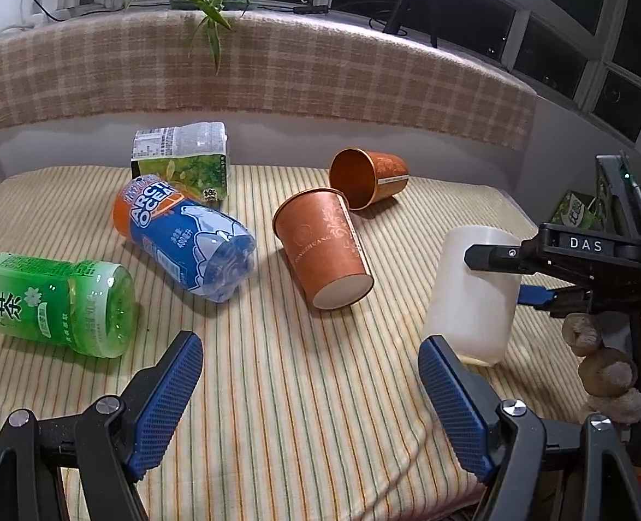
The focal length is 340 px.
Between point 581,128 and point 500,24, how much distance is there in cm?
89.3

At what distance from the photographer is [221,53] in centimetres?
34.2

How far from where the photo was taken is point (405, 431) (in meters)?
0.21

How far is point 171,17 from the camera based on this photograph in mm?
293

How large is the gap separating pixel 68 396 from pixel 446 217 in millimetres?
453

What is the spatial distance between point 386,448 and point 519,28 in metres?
1.64

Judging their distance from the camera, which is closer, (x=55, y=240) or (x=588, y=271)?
(x=588, y=271)

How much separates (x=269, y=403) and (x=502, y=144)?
1.904 feet

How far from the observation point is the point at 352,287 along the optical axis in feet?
0.83

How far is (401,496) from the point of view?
0.562 ft

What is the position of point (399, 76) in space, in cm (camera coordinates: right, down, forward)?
(11.4, -25.8, 41.5)

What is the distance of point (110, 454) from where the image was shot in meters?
0.05

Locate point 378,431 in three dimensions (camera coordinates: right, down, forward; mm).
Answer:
(40, 116, 206)

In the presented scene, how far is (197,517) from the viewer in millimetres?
139

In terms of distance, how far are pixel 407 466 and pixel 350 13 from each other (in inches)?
49.73

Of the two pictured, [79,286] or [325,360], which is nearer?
[79,286]

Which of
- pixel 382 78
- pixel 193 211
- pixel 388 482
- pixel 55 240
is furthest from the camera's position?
pixel 382 78

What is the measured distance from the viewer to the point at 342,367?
0.24 metres

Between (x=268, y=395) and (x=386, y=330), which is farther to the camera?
(x=386, y=330)

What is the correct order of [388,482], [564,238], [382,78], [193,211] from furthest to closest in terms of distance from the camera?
[382,78] > [193,211] > [388,482] > [564,238]

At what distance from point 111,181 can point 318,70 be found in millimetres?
297

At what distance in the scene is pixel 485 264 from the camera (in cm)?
20.8

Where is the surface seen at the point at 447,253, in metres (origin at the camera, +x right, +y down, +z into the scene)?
(0.095, -0.005, 0.239)
